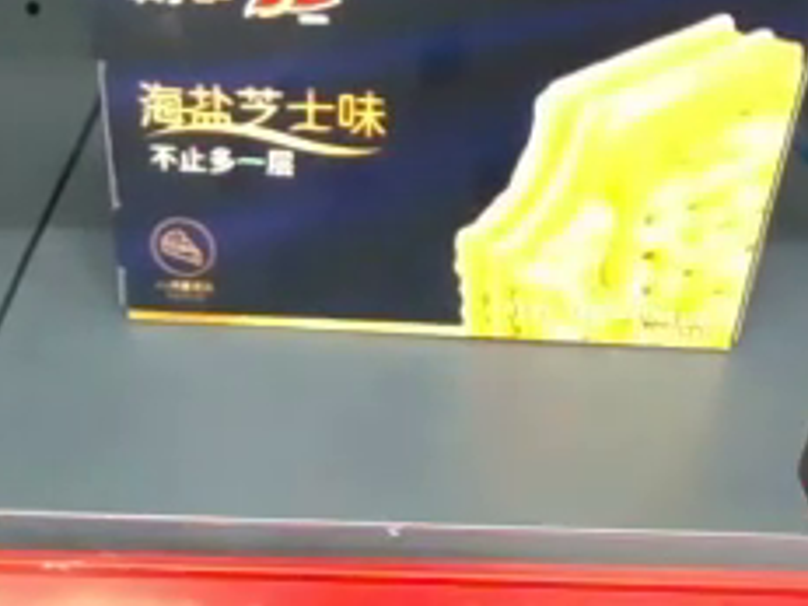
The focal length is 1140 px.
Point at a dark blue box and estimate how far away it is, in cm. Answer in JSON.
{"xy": [456, 127], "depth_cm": 27.5}
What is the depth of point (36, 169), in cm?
40.3
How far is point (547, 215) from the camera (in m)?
0.286
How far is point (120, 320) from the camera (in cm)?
32.0
